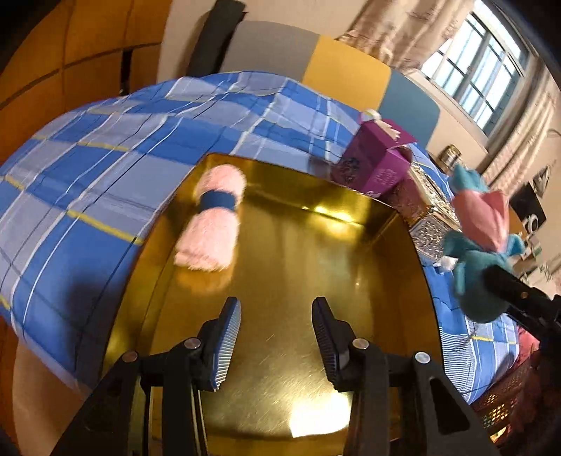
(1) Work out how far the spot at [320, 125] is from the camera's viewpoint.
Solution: 21.8 inches
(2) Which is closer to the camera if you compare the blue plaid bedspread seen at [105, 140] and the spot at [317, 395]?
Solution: the spot at [317, 395]
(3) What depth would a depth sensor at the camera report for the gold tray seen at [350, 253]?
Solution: 10.5 inches
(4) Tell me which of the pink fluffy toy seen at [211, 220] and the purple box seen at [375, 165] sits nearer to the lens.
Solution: the pink fluffy toy
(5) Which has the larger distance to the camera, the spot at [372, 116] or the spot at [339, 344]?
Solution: the spot at [372, 116]
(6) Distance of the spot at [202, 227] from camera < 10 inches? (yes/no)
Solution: yes
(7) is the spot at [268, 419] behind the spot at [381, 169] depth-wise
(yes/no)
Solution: no
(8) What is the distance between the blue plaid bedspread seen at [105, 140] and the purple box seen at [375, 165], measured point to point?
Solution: 18.9 inches
